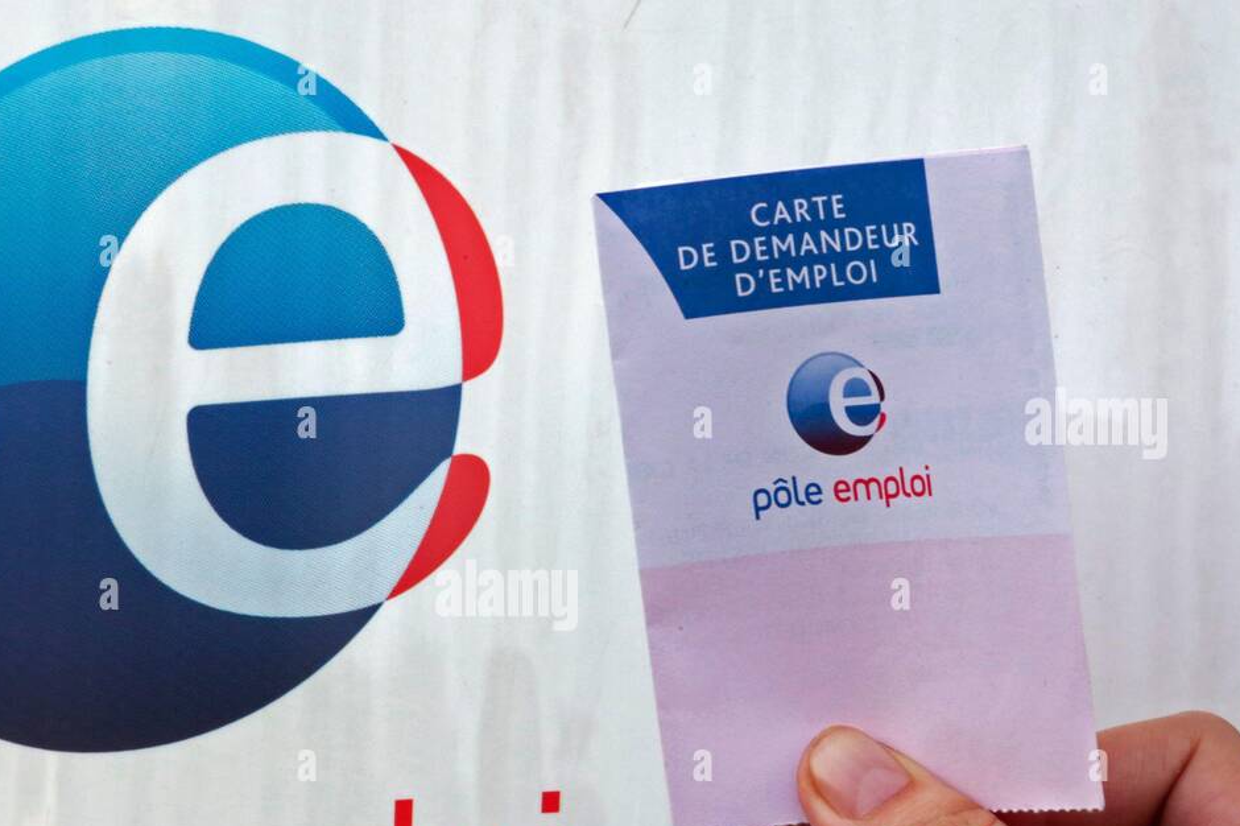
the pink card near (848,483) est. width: 7 cm
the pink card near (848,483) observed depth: 35 cm
